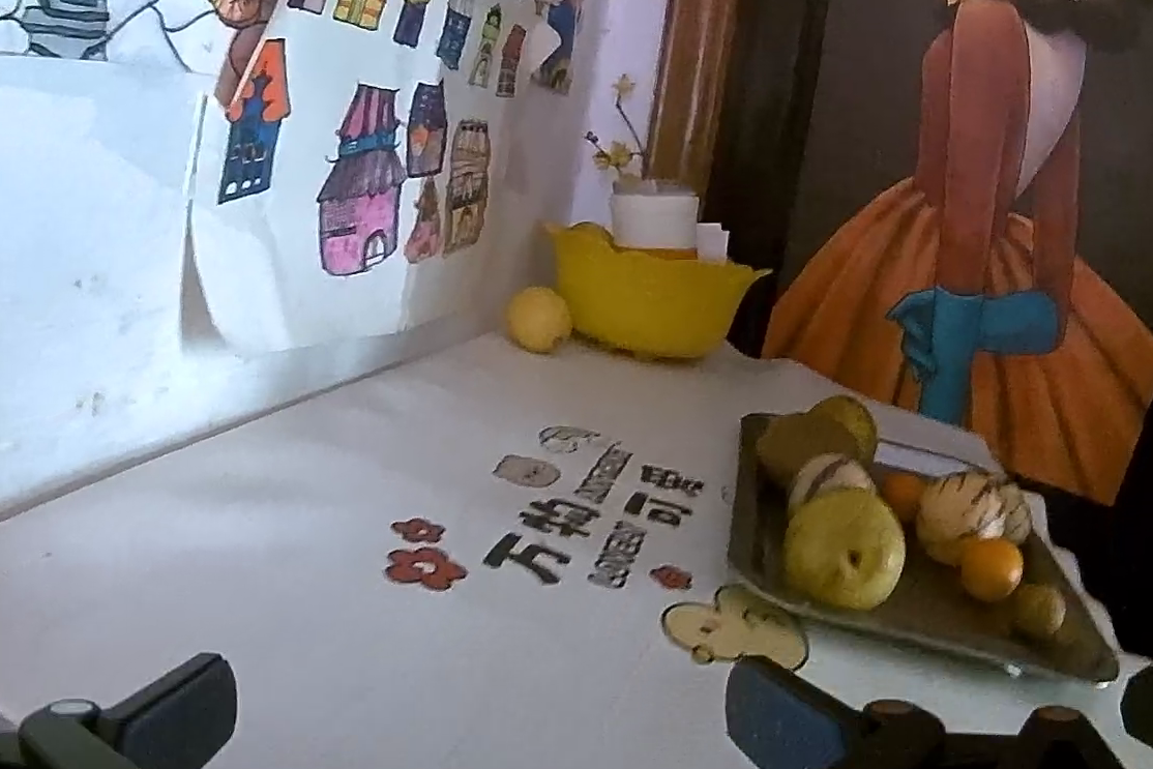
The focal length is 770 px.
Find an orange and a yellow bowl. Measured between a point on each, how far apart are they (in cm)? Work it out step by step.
Orange: pixel (994, 568), depth ≈ 31.8 cm
Yellow bowl: pixel (631, 301), depth ≈ 64.3 cm
Gap in the image plane ≈ 23.2 cm
Depth gap = 64.3 − 31.8 = 32.5 cm
Total distance = √(gap in the image plane² + depth gap²) = √(23.2² + 32.5²) = 39.9 cm
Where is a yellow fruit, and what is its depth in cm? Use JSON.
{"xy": [845, 540], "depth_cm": 27.9}
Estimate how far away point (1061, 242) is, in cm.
76.8
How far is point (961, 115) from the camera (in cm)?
77.5
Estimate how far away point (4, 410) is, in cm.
24.6
